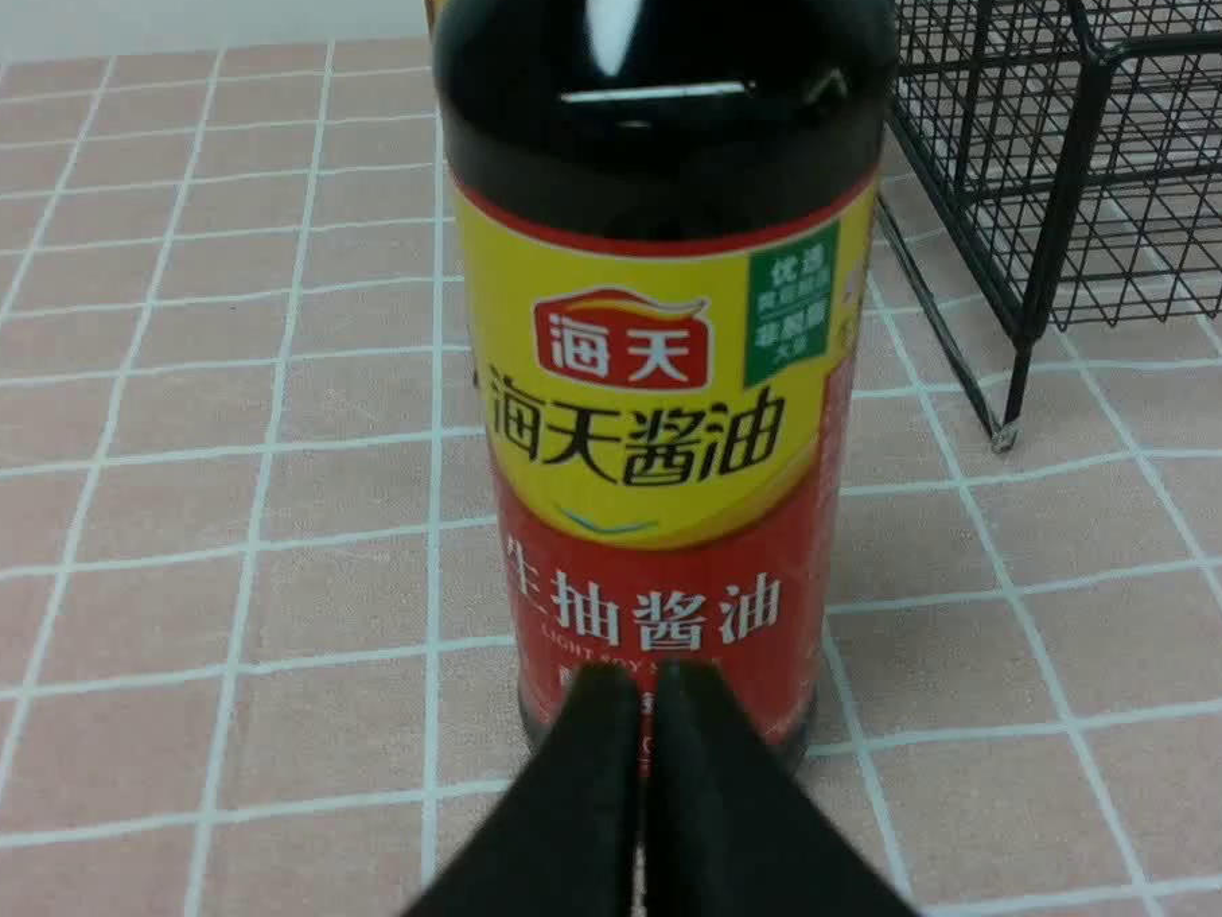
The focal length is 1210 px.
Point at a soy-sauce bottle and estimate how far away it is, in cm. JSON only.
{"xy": [665, 73], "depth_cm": 14.6}
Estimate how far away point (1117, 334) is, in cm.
38.9
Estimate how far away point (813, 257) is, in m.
0.16
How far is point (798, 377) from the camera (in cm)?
17.7
